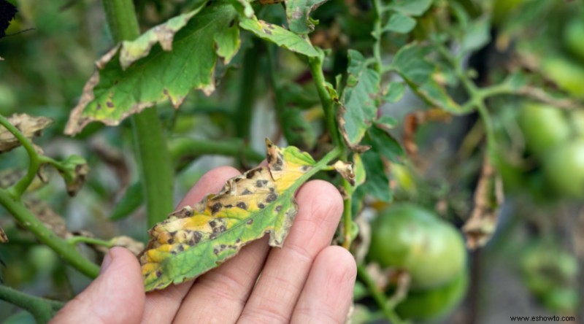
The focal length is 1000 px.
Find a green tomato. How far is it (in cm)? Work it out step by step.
Position in the image: (417, 245)
Endpoints: (372, 223), (463, 268)
Size in pixels = sqrt((463 - 372)**2 + (268 - 223)**2) = 102 px
True size ~ 6.1 cm
Distance = focal length * true size / size in pixels = 1000 * 6.1 / 102 = 59.8 cm
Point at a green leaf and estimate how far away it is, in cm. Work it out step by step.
Position in the image: (228, 219)
Endpoints: (143, 276), (325, 160)
Size in pixels = sqrt((325 - 143)**2 + (276 - 160)**2) = 216 px
True size ~ 8.6 cm
Distance = focal length * true size / size in pixels = 1000 * 8.6 / 216 = 39.8 cm
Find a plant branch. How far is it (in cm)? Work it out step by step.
Position in the image: (325, 98)
Endpoints: (314, 58), (339, 147)
Size in pixels = sqrt((339 - 314)**2 + (147 - 58)**2) = 92 px
True size ~ 3.7 cm
Distance = focal length * true size / size in pixels = 1000 * 3.7 / 92 = 40.2 cm
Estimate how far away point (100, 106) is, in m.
0.385
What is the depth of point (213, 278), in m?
0.421
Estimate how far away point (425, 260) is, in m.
0.595
